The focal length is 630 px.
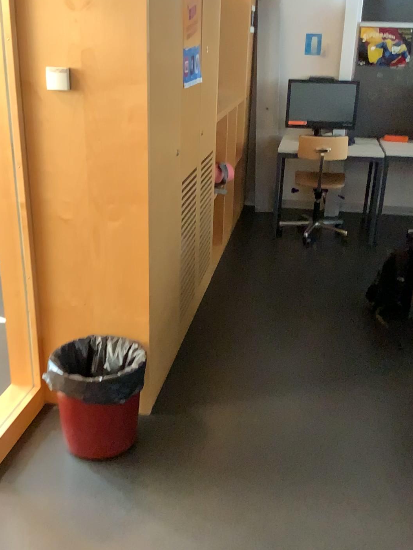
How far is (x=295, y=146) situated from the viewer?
192 inches

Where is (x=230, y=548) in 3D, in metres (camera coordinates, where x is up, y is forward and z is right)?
(-0.89, 2.04, 0.08)

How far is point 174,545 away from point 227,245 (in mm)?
3102

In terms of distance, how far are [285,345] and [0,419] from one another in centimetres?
156

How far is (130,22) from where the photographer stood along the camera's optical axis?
2.10 m

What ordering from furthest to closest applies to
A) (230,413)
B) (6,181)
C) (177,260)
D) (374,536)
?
(177,260)
(230,413)
(6,181)
(374,536)

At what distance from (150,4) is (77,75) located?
0.41 metres

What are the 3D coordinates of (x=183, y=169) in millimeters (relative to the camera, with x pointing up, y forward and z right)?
(488, 2889, -108)

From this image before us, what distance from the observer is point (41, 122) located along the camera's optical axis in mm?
2295

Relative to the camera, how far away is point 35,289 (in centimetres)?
253

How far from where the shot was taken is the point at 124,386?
2.29 metres

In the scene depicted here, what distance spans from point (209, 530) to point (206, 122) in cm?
230

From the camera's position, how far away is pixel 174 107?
103 inches

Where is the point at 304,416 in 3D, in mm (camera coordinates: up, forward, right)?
(-625, 2766, 430)

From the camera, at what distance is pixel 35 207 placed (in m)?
2.42

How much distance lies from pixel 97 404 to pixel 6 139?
103 cm

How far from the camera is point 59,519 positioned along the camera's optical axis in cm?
213

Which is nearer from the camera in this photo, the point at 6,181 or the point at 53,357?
the point at 6,181

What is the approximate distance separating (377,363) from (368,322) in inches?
19.8

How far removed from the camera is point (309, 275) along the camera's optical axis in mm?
4505

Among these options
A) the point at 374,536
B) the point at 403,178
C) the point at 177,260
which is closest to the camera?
the point at 374,536

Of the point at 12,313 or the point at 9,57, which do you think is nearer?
the point at 9,57
